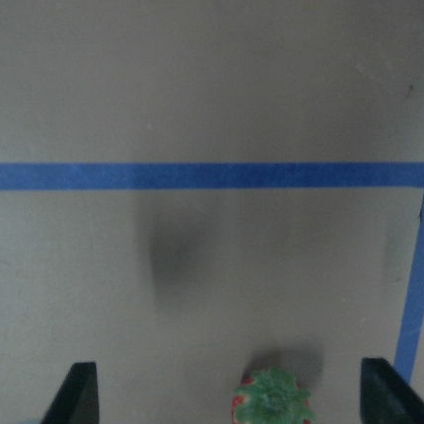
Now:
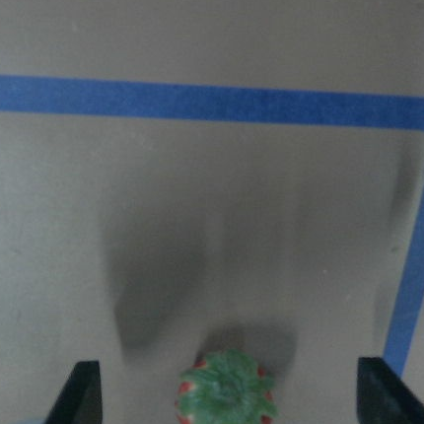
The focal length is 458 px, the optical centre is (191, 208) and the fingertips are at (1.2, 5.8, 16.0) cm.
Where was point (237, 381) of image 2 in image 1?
[281, 392]
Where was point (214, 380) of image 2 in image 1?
[264, 393]
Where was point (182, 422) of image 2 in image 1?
out of view
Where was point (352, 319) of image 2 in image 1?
[367, 338]
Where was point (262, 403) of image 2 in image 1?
[303, 410]
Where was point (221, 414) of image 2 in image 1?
[272, 420]
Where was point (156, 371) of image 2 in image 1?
[210, 388]
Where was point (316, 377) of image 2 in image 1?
[340, 386]
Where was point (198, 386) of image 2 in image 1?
[251, 398]
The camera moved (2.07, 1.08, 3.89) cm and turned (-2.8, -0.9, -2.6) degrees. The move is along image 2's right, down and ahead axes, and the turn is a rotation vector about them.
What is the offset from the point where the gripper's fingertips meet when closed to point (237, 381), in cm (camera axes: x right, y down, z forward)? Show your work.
Match in image 1: (281, 392)
Lens distortion: small
With the camera's turn undone = (281, 392) rotated by (2.8, 0.9, 2.6) degrees = (279, 371)
Shift in x = 279 - 237 = 42 px
Pixels from centre = 279 - 191 = 88 px
Depth = (focal length × move right - pixels from centre × move ahead) / shift = (458 × 2.07 - 88 × 3.89) / 42 = (948.06 - 342.32) / 42 = 605.74 / 42 = 14.4 cm
Right of the camera = (x - centre x) × depth / focal length = (237 - 191) × 14.4 / 458 = 1.4 cm
Down from the camera = (y - centre y) × depth / focal length = (381 - 208) × 14.4 / 458 = 5.4 cm
From the fingertips = (right, down, depth) - fingertips = (1.4, 5.4, 14.4) - (1.2, 5.8, 16.0) = (0.2, -0.4, -1.6) cm
Is that point where the fingertips would close? yes
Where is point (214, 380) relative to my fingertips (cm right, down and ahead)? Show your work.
Match in image 1: (264, 393)
Lens distortion: small
With the camera's turn undone = (264, 393) rotated by (2.8, 0.9, 2.6) degrees = (262, 371)
Shift in x = 262 - 214 = 48 px
Pixels from centre = 262 - 191 = 71 px
Depth = (focal length × move right - pixels from centre × move ahead) / shift = (458 × 2.07 - 71 × 3.89) / 48 = (948.06 - 276.19) / 48 = 671.87 / 48 = 14.0 cm
Right of the camera = (x - centre x) × depth / focal length = (214 - 191) × 14.0 / 458 = 0.7 cm
Down from the camera = (y - centre y) × depth / focal length = (380 - 208) × 14.0 / 458 = 5.3 cm
From the fingertips = (right, down, depth) - fingertips = (0.7, 5.3, 14.0) - (1.2, 5.8, 16.0) = (-0.5, -0.5, -2.0) cm
Is that point where the fingertips would close? yes
